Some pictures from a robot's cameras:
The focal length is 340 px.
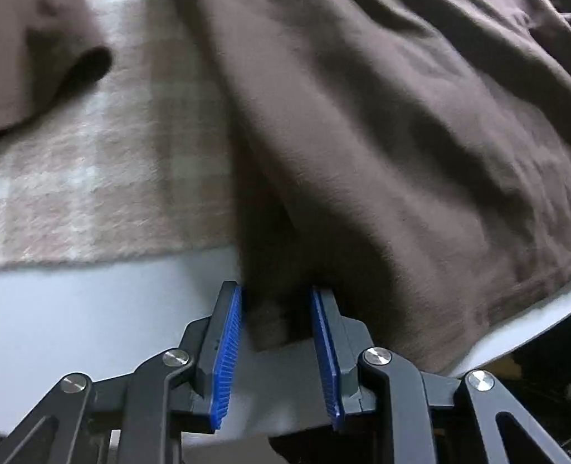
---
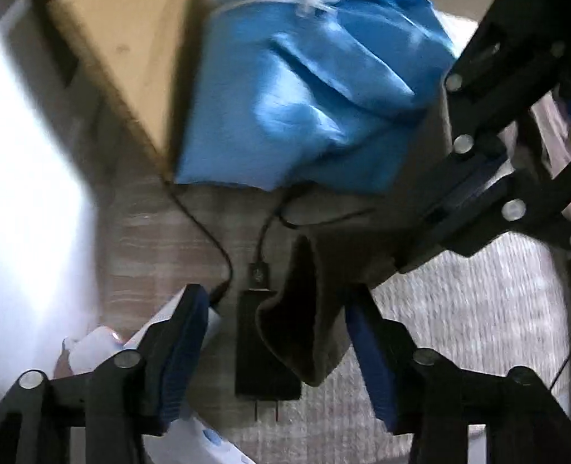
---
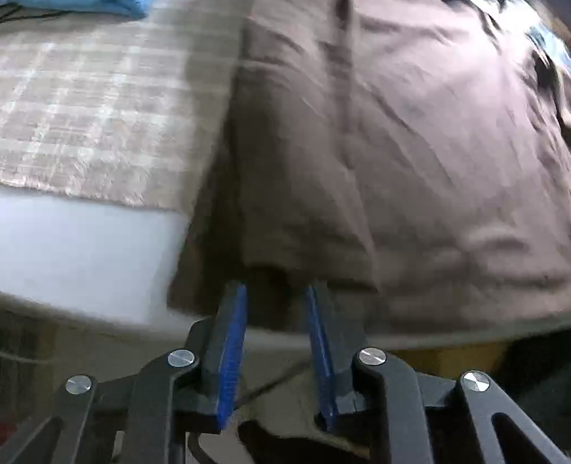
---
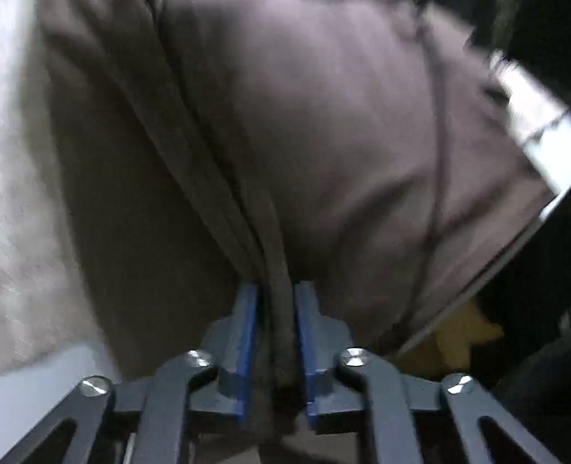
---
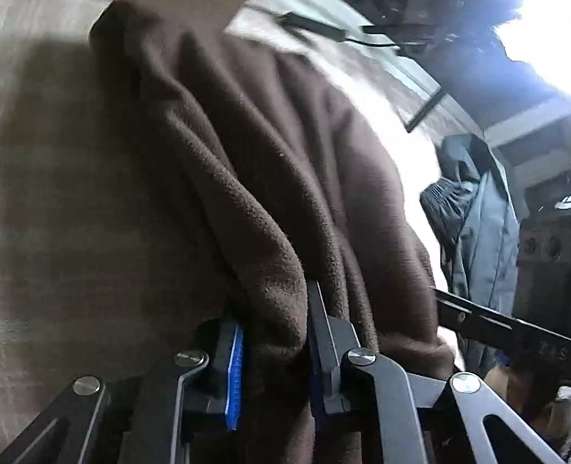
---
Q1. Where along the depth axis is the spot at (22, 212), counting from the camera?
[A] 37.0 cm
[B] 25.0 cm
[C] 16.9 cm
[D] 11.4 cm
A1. D

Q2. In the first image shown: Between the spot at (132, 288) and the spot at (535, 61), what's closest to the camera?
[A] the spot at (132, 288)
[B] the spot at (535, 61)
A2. A

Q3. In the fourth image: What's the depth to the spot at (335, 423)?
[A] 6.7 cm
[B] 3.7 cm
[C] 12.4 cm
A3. A

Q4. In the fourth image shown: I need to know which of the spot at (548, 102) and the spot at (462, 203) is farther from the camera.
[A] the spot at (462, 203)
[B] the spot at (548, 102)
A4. B

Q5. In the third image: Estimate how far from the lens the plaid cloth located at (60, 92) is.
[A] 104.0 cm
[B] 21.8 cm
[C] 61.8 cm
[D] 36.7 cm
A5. B

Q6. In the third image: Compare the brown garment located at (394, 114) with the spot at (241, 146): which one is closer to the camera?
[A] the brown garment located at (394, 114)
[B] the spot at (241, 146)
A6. B

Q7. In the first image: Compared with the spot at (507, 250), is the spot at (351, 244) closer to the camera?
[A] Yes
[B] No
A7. A

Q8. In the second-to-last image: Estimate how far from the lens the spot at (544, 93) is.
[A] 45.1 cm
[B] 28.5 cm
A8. B

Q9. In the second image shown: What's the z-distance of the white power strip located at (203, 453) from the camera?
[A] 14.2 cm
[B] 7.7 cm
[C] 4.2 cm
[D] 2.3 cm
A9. A

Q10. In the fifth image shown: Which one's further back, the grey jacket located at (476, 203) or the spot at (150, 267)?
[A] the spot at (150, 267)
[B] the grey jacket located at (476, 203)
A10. B

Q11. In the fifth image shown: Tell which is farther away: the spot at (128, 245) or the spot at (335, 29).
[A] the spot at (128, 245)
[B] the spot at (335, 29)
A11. B

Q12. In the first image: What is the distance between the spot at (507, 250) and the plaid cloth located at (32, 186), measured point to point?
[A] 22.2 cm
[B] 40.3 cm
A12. A

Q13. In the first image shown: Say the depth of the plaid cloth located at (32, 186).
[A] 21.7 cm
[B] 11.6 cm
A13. B

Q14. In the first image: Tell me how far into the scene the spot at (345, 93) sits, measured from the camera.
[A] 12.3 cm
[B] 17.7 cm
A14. A

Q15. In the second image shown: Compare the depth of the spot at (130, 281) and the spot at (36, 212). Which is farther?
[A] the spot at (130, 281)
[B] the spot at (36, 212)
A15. A

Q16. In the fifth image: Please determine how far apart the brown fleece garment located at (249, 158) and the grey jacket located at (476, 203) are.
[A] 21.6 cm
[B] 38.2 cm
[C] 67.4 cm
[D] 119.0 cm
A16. B

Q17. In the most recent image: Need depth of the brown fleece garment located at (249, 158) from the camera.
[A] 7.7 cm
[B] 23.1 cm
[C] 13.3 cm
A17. C

